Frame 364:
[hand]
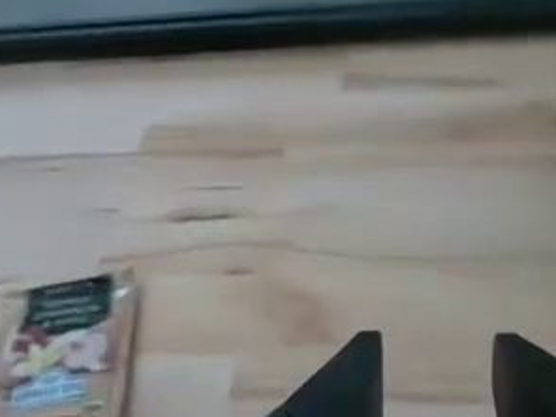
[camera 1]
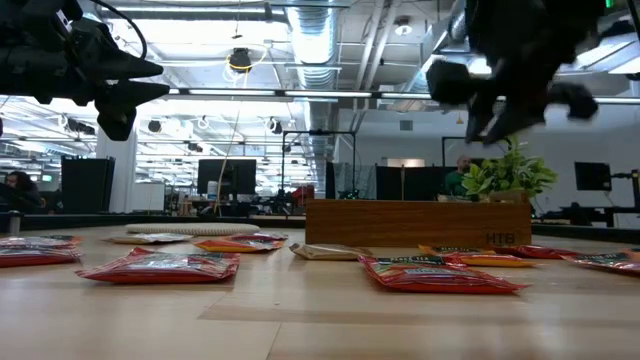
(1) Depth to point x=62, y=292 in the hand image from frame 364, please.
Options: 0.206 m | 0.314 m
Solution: 0.314 m
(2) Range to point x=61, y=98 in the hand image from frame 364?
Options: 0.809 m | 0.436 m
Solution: 0.436 m
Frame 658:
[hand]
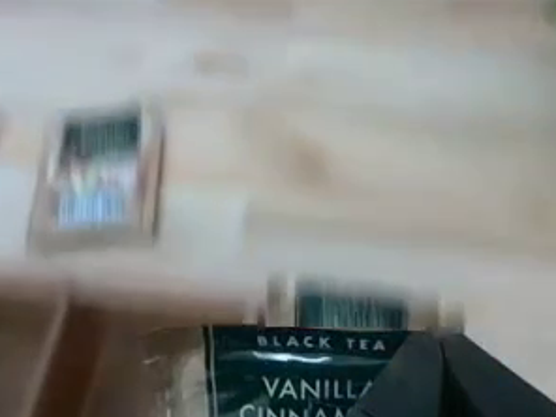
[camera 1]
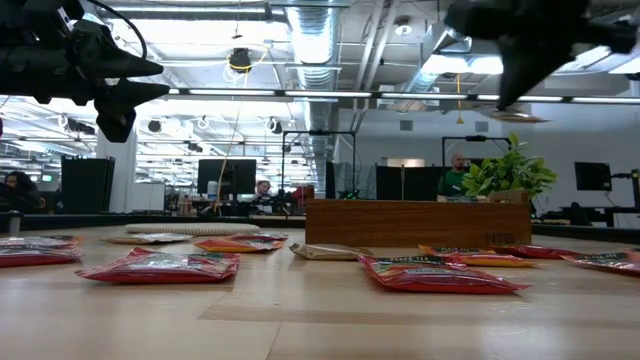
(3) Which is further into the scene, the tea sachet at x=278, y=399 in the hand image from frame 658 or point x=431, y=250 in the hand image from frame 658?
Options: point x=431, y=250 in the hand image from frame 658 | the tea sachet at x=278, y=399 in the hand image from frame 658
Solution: point x=431, y=250 in the hand image from frame 658
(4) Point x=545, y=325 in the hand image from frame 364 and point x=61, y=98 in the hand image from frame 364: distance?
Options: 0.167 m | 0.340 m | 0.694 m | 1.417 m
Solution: 0.340 m
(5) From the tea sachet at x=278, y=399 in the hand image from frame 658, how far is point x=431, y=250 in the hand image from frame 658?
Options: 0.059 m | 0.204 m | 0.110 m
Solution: 0.204 m
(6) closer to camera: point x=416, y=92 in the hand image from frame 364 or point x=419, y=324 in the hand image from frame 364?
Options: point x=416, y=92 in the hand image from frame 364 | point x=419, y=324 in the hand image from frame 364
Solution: point x=419, y=324 in the hand image from frame 364
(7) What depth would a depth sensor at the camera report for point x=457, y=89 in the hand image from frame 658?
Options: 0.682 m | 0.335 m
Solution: 0.335 m
